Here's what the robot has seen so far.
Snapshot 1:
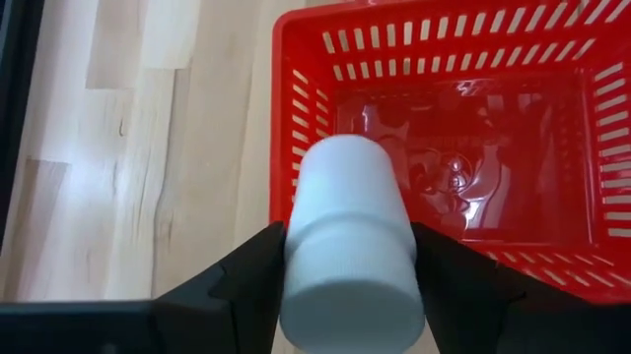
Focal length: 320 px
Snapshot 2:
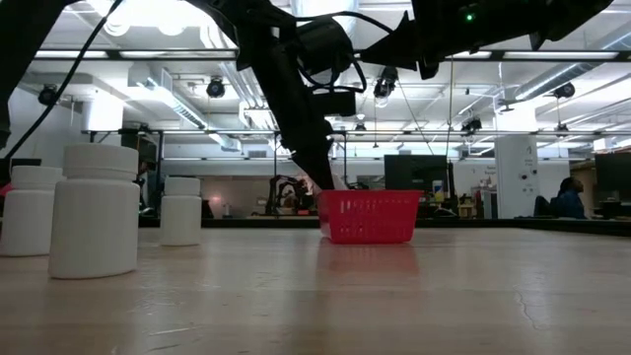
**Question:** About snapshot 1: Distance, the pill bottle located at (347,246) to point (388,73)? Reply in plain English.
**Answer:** Roughly 12.0 cm in a straight line.

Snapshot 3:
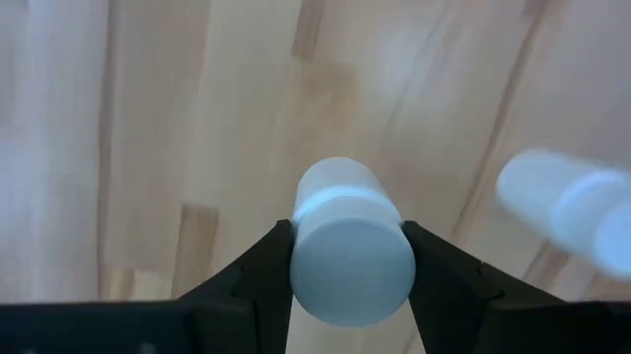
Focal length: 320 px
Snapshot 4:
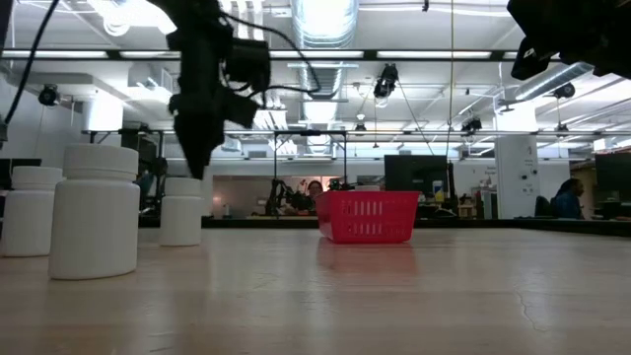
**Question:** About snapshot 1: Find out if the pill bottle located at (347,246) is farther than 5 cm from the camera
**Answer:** yes

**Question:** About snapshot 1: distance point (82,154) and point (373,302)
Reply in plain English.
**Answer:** Around 24.0 cm, point to point.

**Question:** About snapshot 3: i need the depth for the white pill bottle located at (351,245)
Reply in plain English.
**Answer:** I'd estimate 8.8 cm.

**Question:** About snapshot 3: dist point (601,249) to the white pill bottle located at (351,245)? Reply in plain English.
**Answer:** About 11.3 cm apart.

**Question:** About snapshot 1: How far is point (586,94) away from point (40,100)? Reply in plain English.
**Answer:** Looks like 35.2 cm.

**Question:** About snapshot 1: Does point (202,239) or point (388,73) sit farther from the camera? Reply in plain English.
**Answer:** Point (202,239) is farther.

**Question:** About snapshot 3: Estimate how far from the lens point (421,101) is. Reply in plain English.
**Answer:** Estimated at 17.7 cm.

